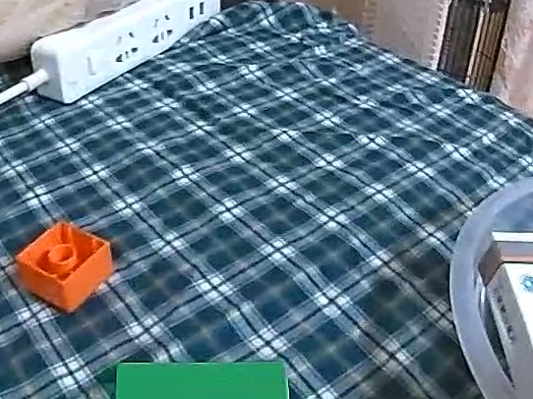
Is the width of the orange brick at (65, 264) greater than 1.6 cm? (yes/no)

Yes.

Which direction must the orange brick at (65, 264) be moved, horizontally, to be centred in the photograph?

Right.

